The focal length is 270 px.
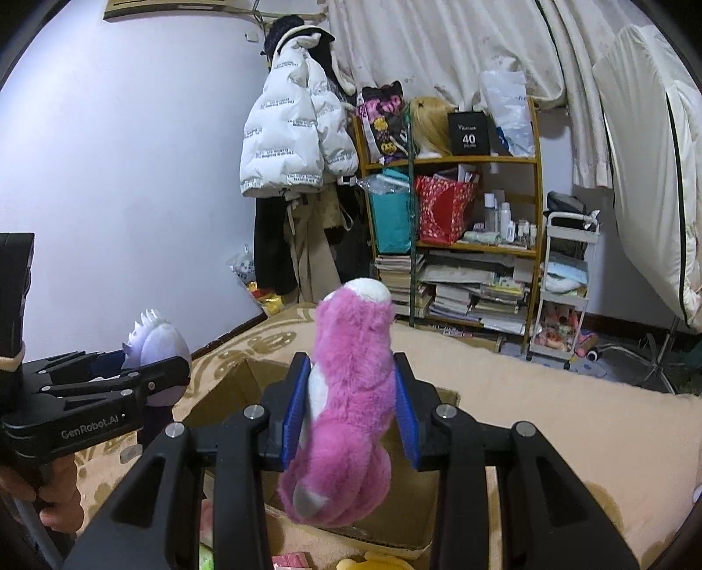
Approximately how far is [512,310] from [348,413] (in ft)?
3.456

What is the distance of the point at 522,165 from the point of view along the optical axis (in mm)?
865

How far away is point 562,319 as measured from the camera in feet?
2.884

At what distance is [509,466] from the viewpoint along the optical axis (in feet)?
0.181

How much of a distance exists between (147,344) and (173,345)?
22 millimetres

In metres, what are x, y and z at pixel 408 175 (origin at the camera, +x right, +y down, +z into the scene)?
(0.215, -0.429, 0.927)

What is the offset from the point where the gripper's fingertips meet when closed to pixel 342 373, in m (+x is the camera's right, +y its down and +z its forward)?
(-0.004, -0.006, -0.031)

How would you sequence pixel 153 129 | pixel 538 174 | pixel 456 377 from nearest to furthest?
pixel 456 377 → pixel 538 174 → pixel 153 129

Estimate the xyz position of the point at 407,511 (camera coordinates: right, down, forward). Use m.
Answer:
(0.058, 0.223, 0.203)

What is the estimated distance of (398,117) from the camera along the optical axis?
0.870 meters

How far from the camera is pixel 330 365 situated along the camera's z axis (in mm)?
101

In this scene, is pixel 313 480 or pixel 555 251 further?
pixel 555 251

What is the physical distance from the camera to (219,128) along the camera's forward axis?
3.428ft

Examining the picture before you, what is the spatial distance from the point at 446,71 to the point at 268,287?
1.249 metres

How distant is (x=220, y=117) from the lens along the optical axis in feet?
3.391

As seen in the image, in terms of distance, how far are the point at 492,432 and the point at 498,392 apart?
327 millimetres

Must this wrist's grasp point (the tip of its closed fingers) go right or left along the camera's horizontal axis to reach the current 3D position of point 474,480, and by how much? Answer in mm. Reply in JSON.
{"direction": "right", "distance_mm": 28}

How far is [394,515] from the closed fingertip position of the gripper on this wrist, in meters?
0.209

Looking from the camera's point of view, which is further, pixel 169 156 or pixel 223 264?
pixel 223 264

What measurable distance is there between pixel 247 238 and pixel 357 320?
1319 mm

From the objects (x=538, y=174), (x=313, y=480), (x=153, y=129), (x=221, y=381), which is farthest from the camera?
(x=153, y=129)

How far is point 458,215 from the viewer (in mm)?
908

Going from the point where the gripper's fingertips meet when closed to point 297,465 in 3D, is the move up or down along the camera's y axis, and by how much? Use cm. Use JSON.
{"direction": "down", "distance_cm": 2.6}

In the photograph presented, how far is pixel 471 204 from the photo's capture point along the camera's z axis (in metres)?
0.922

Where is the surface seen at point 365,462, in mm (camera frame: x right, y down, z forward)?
(5, 62, 83)

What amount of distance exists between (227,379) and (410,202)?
0.864m

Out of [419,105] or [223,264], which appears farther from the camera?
[223,264]
